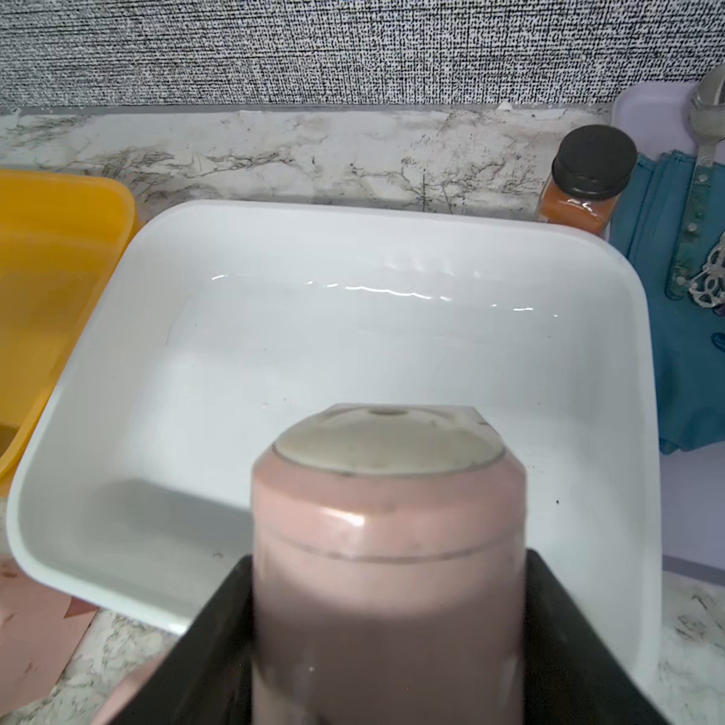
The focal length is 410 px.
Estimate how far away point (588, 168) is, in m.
0.232
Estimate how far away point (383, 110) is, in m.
0.436
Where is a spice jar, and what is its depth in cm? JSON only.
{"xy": [596, 159], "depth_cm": 23.3}
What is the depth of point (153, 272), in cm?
32.4
